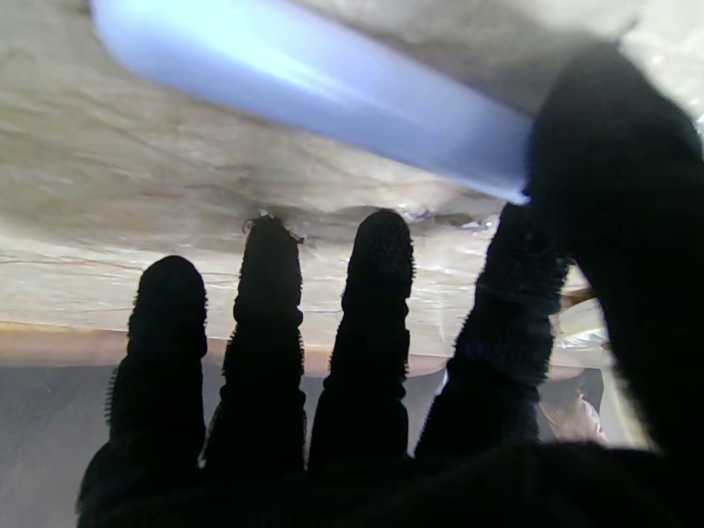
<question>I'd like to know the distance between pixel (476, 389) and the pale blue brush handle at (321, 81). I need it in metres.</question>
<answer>About 0.075 m.</answer>
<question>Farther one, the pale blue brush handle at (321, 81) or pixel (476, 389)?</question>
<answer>Pixel (476, 389).</answer>
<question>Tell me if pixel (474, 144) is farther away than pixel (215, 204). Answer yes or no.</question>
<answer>No.</answer>
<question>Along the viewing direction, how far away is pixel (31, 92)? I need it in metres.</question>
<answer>About 0.066 m.</answer>
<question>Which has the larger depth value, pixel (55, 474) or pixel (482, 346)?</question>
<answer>Pixel (55, 474).</answer>
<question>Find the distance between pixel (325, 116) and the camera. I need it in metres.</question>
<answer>About 0.067 m.</answer>
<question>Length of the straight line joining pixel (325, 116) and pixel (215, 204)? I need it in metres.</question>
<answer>About 0.055 m.</answer>
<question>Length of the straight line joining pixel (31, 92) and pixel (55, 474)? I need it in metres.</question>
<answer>About 0.369 m.</answer>
